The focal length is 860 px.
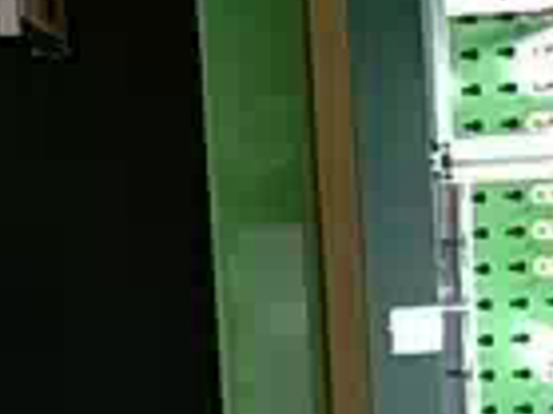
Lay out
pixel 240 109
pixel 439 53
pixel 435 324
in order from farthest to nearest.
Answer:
pixel 240 109 → pixel 439 53 → pixel 435 324

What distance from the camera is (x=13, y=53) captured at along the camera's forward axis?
125.0 cm

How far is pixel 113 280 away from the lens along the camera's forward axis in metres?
1.29

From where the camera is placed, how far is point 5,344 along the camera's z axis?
127.5 cm

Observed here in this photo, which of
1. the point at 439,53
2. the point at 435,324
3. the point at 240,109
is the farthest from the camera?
the point at 240,109

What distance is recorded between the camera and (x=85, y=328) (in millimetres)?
1286

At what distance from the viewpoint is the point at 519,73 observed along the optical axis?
1.26 metres

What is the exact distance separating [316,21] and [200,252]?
868 mm

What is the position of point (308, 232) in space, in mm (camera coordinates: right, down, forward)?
(15, 14, 481)

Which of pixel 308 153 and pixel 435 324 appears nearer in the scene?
pixel 435 324

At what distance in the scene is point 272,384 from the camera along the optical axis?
483mm

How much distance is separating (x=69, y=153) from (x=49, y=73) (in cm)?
12.3

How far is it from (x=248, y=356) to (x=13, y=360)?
0.90 metres

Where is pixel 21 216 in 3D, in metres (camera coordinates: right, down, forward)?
(-0.388, 0.015, 1.265)

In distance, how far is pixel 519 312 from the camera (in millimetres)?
1267

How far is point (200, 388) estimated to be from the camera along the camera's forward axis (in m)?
1.31

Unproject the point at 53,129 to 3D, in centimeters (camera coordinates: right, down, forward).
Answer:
(-33.7, -11.7, 126.2)

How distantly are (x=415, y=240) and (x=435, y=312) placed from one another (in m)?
0.03

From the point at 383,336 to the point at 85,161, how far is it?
0.97 meters

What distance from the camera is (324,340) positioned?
48.3 centimetres

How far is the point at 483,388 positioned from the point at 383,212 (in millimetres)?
973
